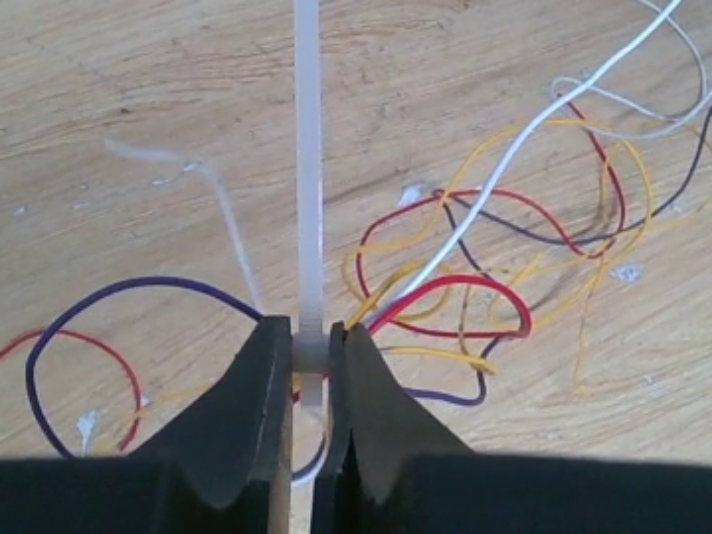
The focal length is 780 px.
Depth reading at the spot at pixel (210, 349)?
34.4 cm.

From the camera, how far is the spot at pixel (558, 97)?
40.8 cm.

depth check: the spot at pixel (382, 374) vs the spot at pixel (434, 305), which is farther
The spot at pixel (434, 305).

